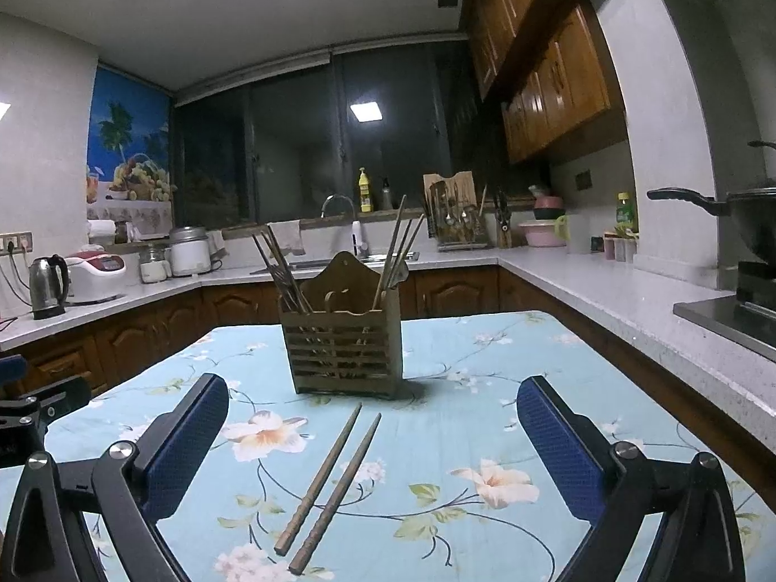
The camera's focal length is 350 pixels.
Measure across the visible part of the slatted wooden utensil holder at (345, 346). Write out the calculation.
Actual size ≈ 18.9 cm
Edge pixels: (336, 254), (343, 393)
Size in the image = √((343 - 336)² + (393 - 254)²) = 139 px
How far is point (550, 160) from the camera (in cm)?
167.9
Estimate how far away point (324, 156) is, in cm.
217.1
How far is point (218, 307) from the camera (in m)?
1.625
